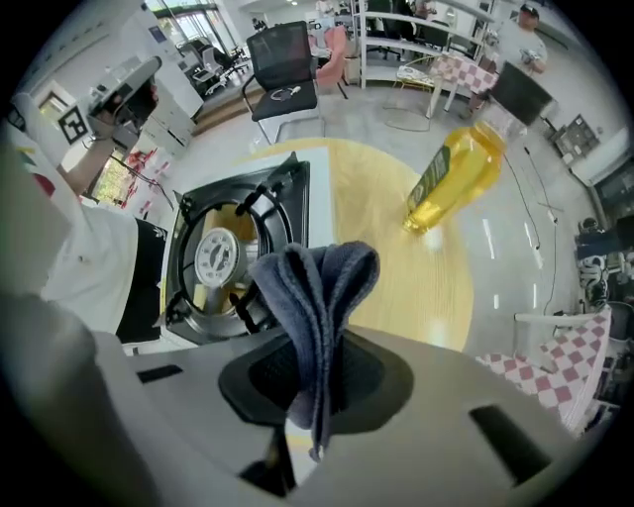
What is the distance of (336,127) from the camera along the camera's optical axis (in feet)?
3.992

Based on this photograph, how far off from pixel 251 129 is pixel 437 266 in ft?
7.178

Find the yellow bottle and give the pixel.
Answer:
(453, 178)

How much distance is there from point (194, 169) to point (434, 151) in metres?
2.708

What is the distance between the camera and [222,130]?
5.209 feet

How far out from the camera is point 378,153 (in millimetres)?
236

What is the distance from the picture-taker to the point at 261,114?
820 millimetres

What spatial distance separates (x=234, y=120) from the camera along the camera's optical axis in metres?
1.596

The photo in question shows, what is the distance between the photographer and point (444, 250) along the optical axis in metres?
0.179

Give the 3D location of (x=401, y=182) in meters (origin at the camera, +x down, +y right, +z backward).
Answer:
(-0.109, 0.137, -0.216)

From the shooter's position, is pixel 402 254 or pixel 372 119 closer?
pixel 402 254

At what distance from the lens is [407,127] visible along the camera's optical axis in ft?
3.596

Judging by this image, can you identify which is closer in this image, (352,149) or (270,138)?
(352,149)

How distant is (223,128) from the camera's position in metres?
1.596

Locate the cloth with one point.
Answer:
(314, 285)

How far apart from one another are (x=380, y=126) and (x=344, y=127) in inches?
14.17

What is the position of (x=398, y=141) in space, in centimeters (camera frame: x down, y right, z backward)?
(-96.7, 72.1, -107.3)

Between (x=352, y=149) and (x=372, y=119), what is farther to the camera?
(x=372, y=119)

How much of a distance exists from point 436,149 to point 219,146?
2.437 metres
